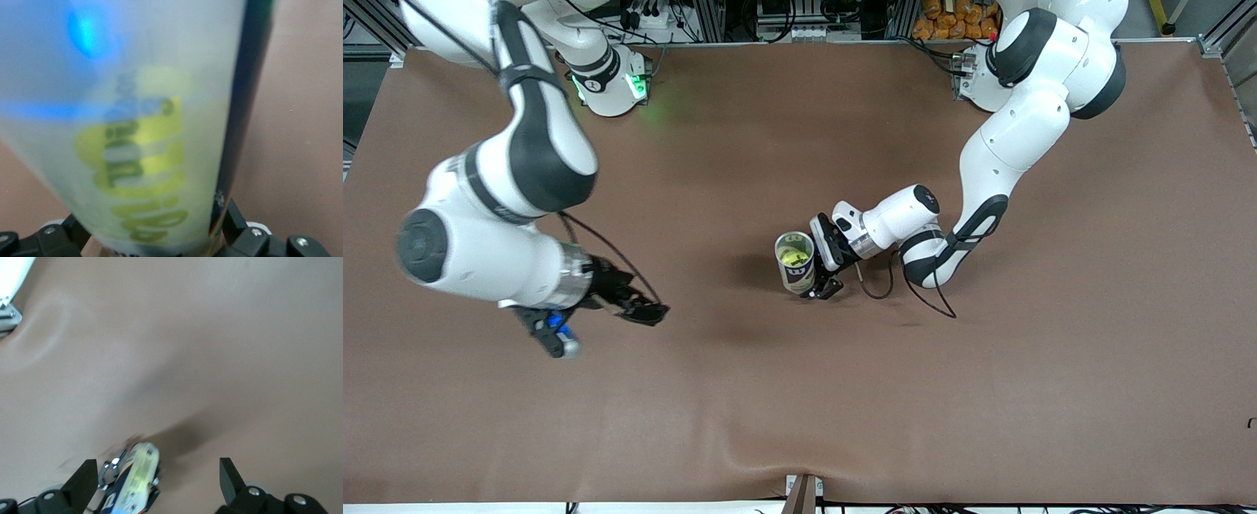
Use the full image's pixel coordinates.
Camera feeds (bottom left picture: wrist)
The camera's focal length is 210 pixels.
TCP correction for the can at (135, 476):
Left: 6.0 cm; down: 14.4 cm.
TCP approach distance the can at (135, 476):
22.5 cm.
